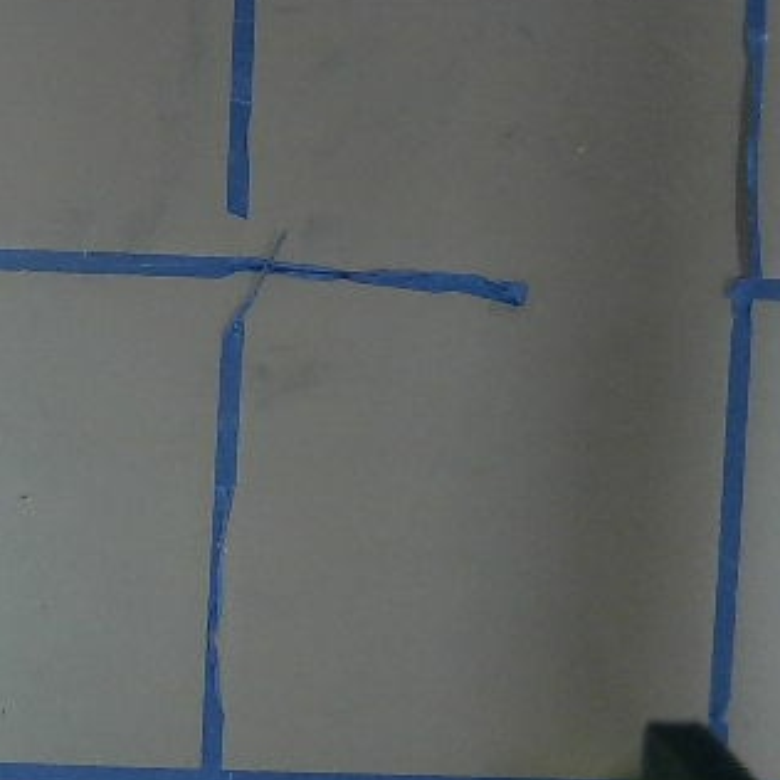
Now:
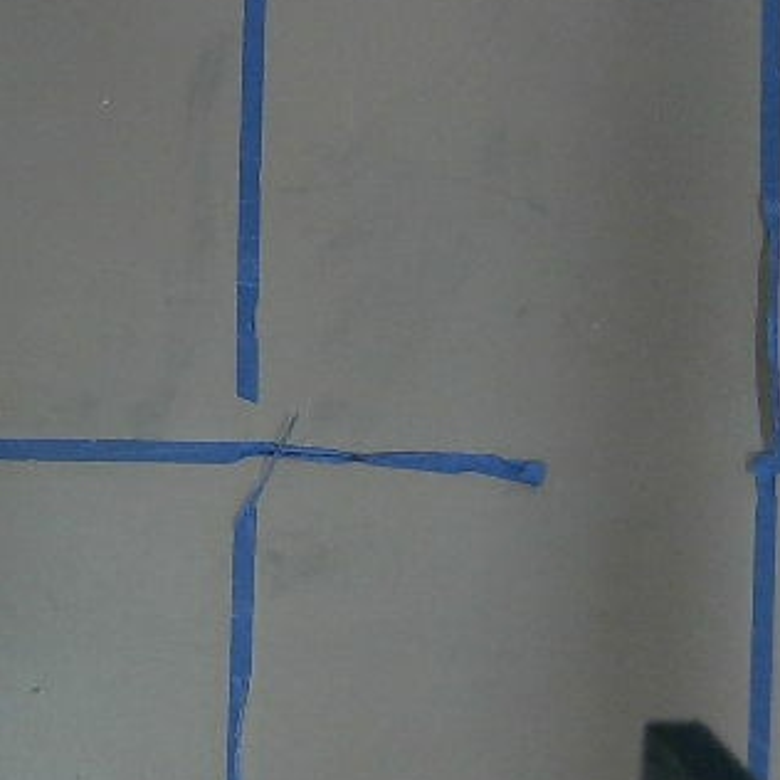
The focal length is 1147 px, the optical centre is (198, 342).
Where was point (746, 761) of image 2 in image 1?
[717, 580]
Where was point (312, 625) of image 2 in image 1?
[297, 438]
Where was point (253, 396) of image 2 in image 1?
[243, 211]
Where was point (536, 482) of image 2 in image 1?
[518, 303]
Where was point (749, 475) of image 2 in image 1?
[725, 299]
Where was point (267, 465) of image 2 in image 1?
[256, 280]
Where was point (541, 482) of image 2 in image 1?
[523, 303]
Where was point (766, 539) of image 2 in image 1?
[741, 363]
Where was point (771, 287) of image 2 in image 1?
[753, 116]
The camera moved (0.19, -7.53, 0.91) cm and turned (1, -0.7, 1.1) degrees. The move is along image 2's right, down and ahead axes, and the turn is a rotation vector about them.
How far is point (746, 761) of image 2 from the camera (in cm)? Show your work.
Match in image 1: (717, 580)
Lens distortion: small
Corrected for the turn = (717, 580) rotated by (-1, 0.7, -1.1) degrees = (741, 592)
Disparity in y = 592 - 761 = -169 px
Pixels from centre = 592 - 342 = 250 px
Depth = (focal length * move down - pixels from centre * move ahead) / disparity = (1147 * (-7.53) - 250 * 0.91) / (-169) = (-8636.91 - 227.5) / (-169) = -8864.41 / (-169) = 52.5 cm
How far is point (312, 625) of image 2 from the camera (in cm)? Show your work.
Match in image 1: (297, 438)
Lens distortion: small
Corrected for the turn = (297, 438) rotated by (-1, 0.7, -1.1) degrees = (313, 456)
Disparity in y = 456 - 625 = -169 px
Pixels from centre = 456 - 342 = 114 px
Depth = (focal length * move down - pixels from centre * move ahead) / disparity = (1147 * (-7.53) - 114 * 0.91) / (-169) = (-8636.91 - 103.74) / (-169) = -8740.65 / (-169) = 51.7 cm
